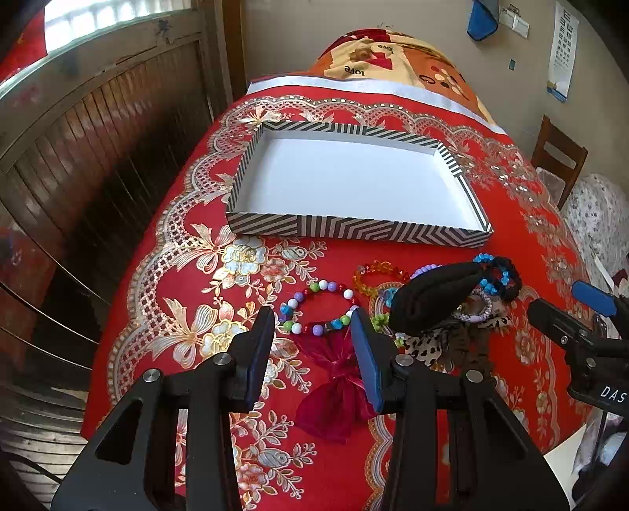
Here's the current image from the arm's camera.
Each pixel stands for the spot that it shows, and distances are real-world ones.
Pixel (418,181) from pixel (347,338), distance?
27.6cm

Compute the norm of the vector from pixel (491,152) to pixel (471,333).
49.5cm

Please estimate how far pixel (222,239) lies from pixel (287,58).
77.0cm

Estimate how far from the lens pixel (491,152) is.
43.2cm

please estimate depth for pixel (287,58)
63.7cm

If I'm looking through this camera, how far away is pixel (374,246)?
27.1cm

